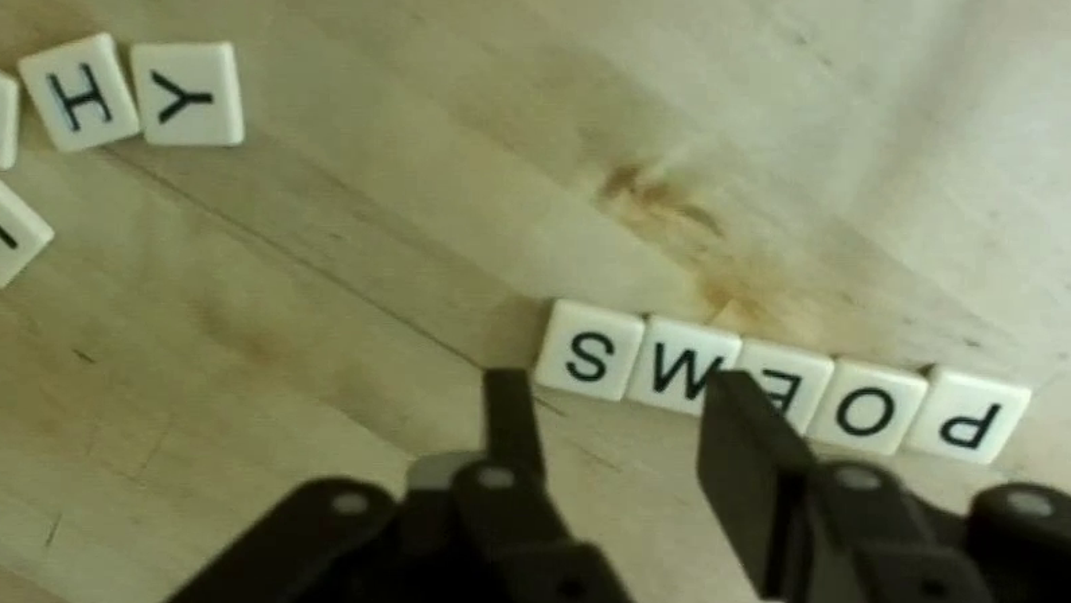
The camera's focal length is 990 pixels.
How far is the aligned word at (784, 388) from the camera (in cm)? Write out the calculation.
Actual size: about 9.4 cm
Endpoints: (543, 345), (1014, 429)
Size in the image = sqrt((1014 - 543)^2 + (429 - 345)^2) = 478 px
Distance = focal length * actual size / size in the image = 990 * 9.4 / 478 = 19.5 cm
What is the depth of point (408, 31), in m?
0.176
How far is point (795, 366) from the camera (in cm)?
19.3
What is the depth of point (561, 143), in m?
0.182
